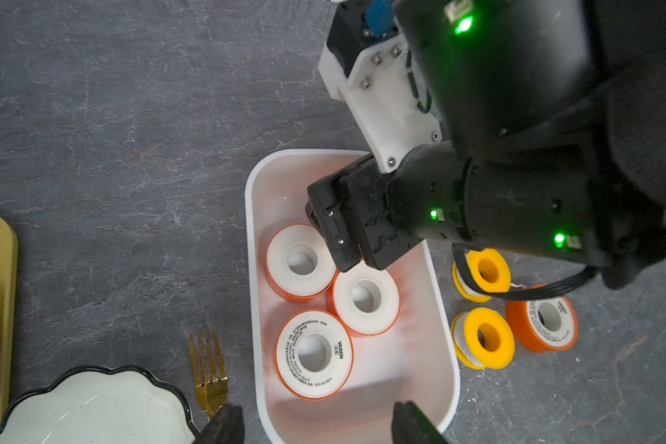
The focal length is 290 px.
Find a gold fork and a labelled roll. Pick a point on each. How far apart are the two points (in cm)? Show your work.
Gold fork: at (209, 383), depth: about 24.9 cm
Labelled roll: at (312, 351), depth: about 25.7 cm
Offset across the image: about 9.2 cm
Depth offset = 25.7 - 24.9 = 0.8 cm
Total distance = sqrt(offset across the image^2 + depth offset^2) = sqrt(9.2^2 + 0.8^2) = 9.2 cm
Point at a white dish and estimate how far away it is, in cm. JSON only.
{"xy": [90, 440], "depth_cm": 21.6}
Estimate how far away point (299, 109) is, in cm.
37.7
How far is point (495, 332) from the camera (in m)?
0.30
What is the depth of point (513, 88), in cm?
8.7
